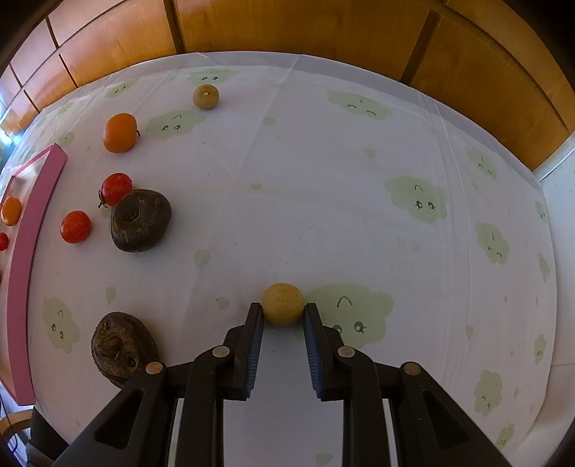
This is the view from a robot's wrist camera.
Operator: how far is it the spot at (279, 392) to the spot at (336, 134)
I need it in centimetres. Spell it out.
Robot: twenty centimetres
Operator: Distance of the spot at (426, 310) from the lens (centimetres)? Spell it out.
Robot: thirteen centimetres
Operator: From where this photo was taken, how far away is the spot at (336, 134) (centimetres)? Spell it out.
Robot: seventeen centimetres
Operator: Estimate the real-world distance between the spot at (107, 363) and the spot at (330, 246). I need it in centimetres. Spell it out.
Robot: fifteen centimetres
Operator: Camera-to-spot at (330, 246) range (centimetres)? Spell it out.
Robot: fourteen centimetres
